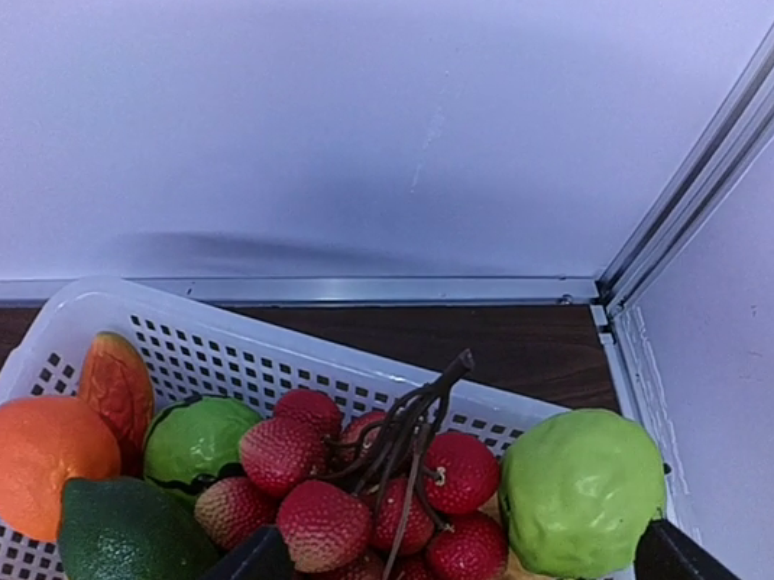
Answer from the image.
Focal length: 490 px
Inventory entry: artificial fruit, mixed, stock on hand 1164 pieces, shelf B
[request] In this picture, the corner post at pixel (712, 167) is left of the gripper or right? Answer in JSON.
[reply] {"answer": "right"}
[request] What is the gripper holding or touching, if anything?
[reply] It does not appear to be holding anything.
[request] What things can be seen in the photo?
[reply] White basket, red bumpy fruits on stems, green fruits, orange fruit, pale walls, metal frame
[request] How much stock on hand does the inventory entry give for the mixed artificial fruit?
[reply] 1164 pieces
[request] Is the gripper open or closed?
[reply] The gripper looks open, with its dark tips far apart at the bottom of the view.
